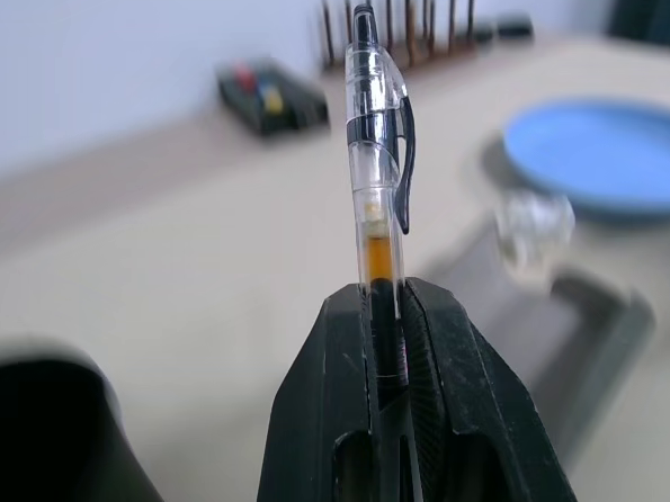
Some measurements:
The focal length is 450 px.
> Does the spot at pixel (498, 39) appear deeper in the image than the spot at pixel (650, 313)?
yep
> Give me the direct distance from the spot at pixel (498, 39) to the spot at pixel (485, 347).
approx. 767 mm
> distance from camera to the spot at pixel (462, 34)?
approx. 693 mm
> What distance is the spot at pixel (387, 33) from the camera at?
approx. 686 mm
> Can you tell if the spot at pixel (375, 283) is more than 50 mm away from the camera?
yep
